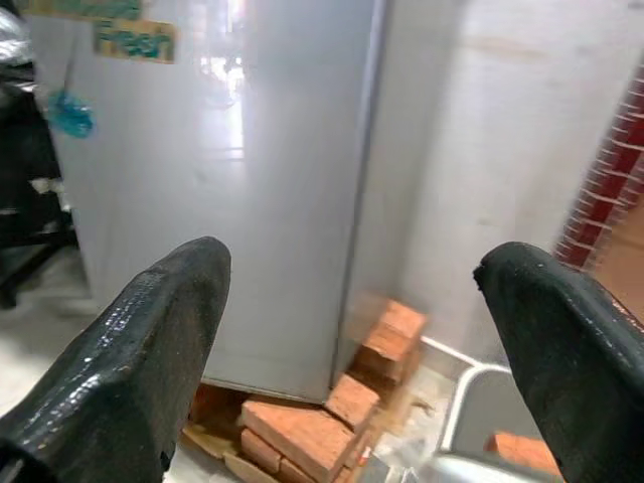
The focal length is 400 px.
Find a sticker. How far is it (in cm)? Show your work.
Position in the image: (146, 40)
Edge pixels: (132, 60), (136, 21)
Span in the image = √((136 − 132)² + (60 − 21)²) = 39 px
Actual span ≈ 4.2 cm
Distance = focal length × actual span ÷ span in the image = 400 × 4.2 ÷ 39 = 43.1 cm
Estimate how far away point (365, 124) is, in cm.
46.5
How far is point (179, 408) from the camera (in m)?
0.077
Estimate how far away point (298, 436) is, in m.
0.755
